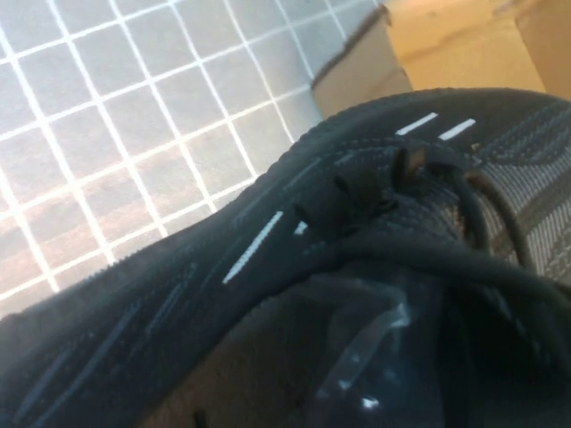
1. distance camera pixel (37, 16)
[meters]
0.38
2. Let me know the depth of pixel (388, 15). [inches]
12
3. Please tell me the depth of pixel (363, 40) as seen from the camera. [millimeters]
324
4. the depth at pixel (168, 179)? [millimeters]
386
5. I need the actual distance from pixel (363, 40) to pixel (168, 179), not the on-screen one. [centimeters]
16
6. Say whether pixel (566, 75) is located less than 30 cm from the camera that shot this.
no
